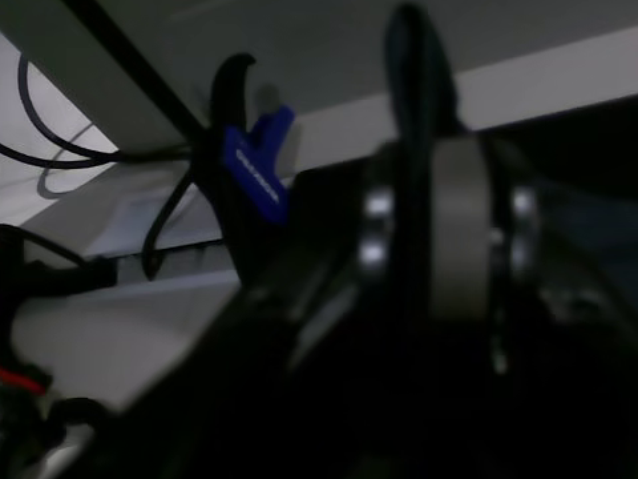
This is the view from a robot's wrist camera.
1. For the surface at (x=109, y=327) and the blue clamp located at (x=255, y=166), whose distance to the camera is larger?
the surface at (x=109, y=327)
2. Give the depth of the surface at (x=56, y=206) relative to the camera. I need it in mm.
627 mm
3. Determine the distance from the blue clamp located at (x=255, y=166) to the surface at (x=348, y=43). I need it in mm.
108 mm
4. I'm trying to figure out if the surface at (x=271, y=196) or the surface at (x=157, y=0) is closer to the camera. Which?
the surface at (x=271, y=196)
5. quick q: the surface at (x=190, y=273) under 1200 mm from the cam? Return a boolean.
true
